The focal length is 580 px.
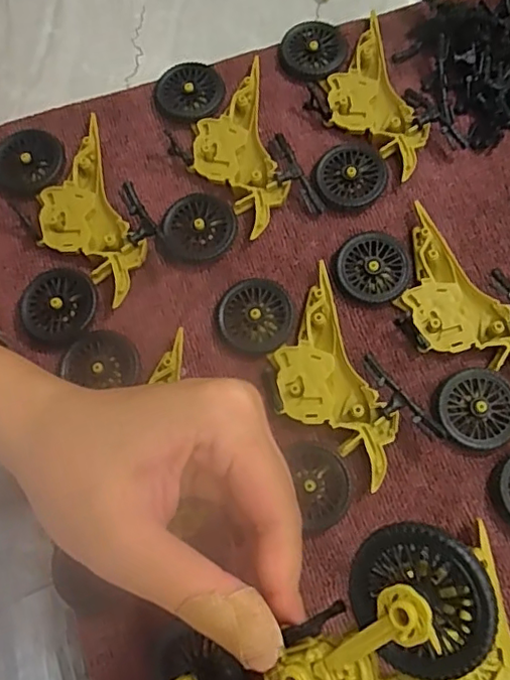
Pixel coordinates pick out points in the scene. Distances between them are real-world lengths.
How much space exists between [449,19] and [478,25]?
1.9 cm

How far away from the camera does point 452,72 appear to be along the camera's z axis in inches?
12.21

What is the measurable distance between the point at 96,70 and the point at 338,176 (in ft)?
0.506

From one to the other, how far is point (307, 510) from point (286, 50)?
248 mm

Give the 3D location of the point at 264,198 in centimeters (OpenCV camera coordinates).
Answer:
(0.5, -7.2, 29.2)

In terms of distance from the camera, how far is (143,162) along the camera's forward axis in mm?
310

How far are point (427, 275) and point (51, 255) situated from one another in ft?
0.619

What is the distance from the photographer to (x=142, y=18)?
34.0 centimetres

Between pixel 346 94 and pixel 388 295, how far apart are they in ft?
0.386

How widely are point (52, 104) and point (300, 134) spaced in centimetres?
13.8

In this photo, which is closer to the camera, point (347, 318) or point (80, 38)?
point (347, 318)

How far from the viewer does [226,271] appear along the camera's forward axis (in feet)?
0.959

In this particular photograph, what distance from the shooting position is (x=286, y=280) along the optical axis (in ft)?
0.955

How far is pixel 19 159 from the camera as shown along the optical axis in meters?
0.299

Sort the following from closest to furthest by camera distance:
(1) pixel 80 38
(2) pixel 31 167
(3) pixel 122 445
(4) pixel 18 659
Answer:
(3) pixel 122 445
(4) pixel 18 659
(2) pixel 31 167
(1) pixel 80 38

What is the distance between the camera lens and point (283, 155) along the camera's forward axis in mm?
294

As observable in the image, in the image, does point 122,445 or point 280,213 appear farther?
point 280,213

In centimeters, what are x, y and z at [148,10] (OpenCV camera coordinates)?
(-6.4, -20.0, 34.2)

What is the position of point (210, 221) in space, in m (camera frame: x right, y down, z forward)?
(-0.023, -0.060, 0.291)

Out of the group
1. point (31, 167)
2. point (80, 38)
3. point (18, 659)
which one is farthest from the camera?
point (80, 38)

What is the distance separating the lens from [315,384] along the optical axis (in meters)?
0.271

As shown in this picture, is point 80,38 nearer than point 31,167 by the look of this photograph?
No

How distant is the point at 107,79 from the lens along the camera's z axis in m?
0.321
